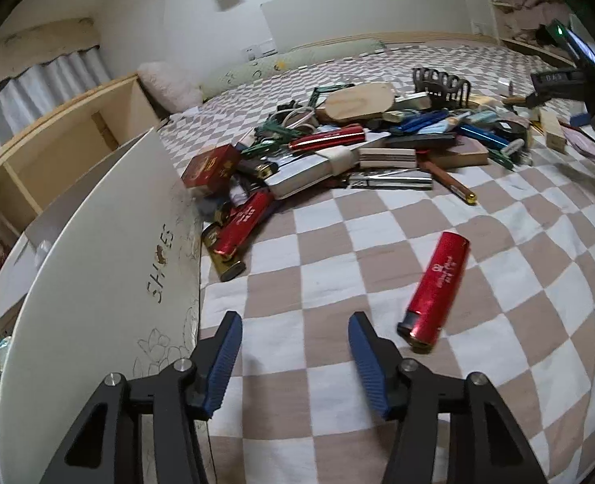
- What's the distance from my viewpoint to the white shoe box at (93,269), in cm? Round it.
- Approximately 8 cm.
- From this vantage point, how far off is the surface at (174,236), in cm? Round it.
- Approximately 17 cm.
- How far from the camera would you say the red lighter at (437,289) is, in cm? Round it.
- Approximately 12 cm.
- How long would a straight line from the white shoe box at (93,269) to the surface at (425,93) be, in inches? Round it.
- Approximately 15 in.
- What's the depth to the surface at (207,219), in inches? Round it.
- Approximately 10 in.
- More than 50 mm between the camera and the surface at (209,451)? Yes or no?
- Yes.
